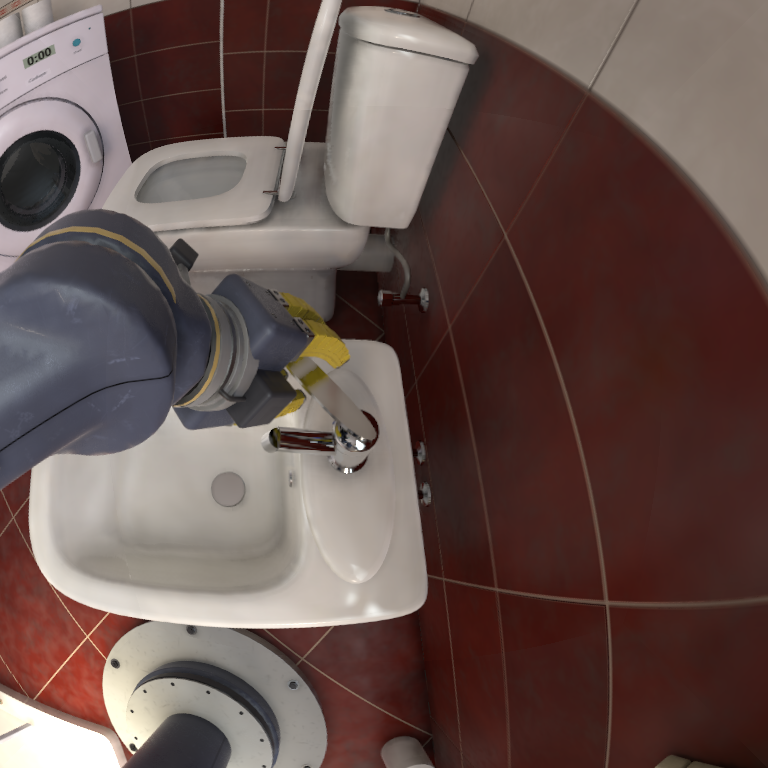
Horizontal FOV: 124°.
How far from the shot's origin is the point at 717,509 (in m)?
0.136

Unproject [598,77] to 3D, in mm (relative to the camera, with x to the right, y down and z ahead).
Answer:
(186, -266, 183)

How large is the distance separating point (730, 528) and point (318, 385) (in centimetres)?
34.7

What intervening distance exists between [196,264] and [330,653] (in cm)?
88.5

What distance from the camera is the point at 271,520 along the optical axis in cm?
50.8

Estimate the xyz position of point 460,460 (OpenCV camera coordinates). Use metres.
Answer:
(0.116, 0.116, 0.518)

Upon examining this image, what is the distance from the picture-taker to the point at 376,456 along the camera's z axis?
444mm

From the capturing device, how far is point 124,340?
8.9 cm

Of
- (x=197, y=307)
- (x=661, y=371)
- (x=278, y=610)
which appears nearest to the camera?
(x=197, y=307)

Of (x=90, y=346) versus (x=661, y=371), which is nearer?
(x=90, y=346)

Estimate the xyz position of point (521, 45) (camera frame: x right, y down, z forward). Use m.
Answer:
(0.166, -0.409, 0.264)

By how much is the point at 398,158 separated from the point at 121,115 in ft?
4.302

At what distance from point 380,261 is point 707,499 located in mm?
858

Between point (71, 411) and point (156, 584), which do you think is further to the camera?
point (156, 584)

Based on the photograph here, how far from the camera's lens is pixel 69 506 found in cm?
35.1

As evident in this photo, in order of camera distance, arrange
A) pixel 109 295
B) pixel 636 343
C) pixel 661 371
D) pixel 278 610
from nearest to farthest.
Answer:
1. pixel 109 295
2. pixel 661 371
3. pixel 636 343
4. pixel 278 610

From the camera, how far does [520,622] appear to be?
0.329 meters

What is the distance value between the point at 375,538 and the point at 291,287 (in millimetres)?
644

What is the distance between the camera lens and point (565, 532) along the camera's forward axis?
28.1cm

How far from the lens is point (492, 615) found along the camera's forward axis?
0.392 meters

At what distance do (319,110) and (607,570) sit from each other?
123.9 cm

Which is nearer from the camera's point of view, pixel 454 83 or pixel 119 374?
pixel 119 374

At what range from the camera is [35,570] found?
0.505 m
